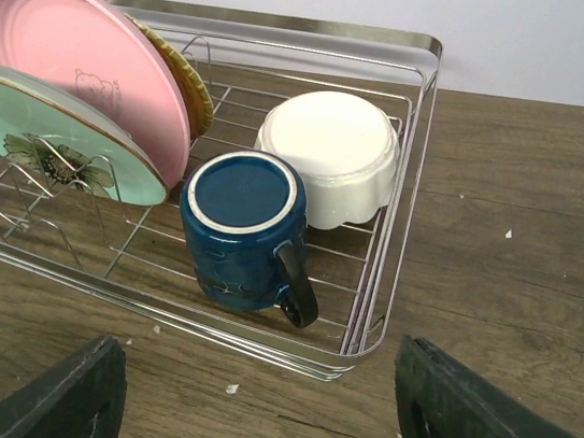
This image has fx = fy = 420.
- How should I move — left/right, up/down — so the gripper aims at the pink plate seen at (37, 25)? Use a full sentence.
- The lateral and vertical move bringing the gripper in line with the pink plate is 17.5 centimeters to the left and 6.5 centimeters up.
- How far does the camera sit from the pink plate? Use a full sentence.
- The distance between the lens and the pink plate is 32.4 centimeters.
- How far do the arm's fingertips sit from the dish rack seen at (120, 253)? Use a full sentence.
- Measured from the fingertips, the dish rack is 31.1 centimeters away.
- How far away from the fingertips is the mug seen at (242, 200)? Use a full sentence.
- The distance from the fingertips to the mug seen at (242, 200) is 17.9 centimeters.
